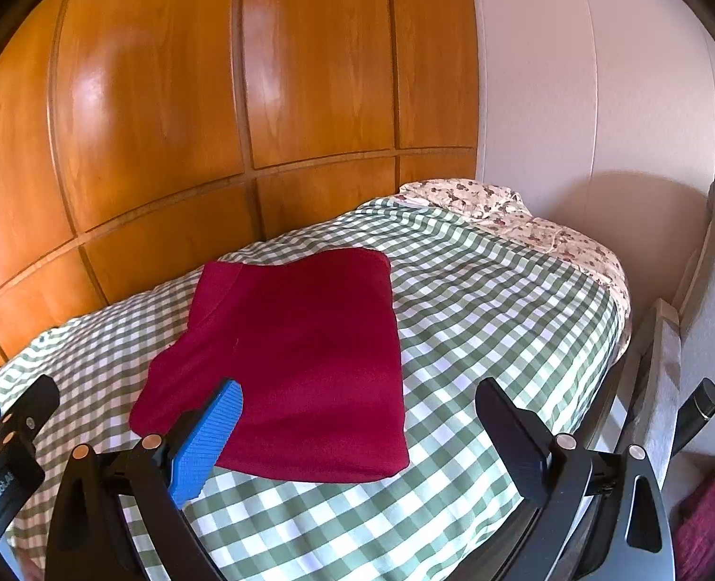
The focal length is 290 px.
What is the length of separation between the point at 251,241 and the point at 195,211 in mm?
143

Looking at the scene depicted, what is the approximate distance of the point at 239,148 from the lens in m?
0.50

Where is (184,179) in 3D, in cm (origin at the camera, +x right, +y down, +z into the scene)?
(-32.6, -21.3, 45.7)

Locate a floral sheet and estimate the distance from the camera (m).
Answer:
[525, 222], 0.654 m

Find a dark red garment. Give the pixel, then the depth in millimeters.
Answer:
(303, 363), 184 millimeters

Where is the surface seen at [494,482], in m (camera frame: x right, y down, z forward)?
(0.105, 0.148, 0.172)

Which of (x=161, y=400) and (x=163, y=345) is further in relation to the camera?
(x=163, y=345)

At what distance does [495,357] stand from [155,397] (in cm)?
30.1

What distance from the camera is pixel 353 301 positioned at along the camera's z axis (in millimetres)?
235

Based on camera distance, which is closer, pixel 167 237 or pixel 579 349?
pixel 579 349

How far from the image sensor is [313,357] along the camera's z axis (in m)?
0.19

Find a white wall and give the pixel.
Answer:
(596,103)

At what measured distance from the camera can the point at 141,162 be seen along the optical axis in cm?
38.8

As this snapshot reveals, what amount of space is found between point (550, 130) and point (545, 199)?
0.841 feet

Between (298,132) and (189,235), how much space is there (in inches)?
12.12

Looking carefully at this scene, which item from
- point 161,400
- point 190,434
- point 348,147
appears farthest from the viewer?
point 348,147

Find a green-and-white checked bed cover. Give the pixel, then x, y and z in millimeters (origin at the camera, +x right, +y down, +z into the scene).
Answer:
(492, 316), at (161, 30, 325)

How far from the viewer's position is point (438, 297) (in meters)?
0.36

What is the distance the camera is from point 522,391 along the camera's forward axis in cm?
23.4

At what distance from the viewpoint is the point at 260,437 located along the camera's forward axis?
15.7 centimetres

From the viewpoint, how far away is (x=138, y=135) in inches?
14.17
